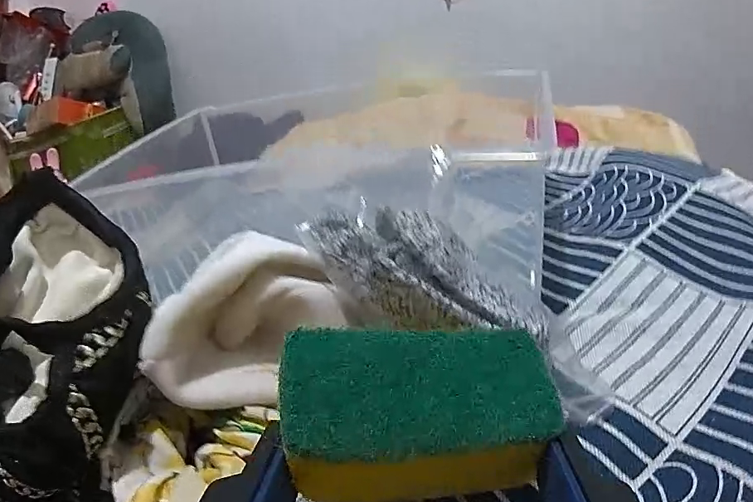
the green-and-yellow sponge near (415, 407) end-to-end length (centimetres): 6
object width the green-and-yellow sponge near (415, 407) (centimetres): 4
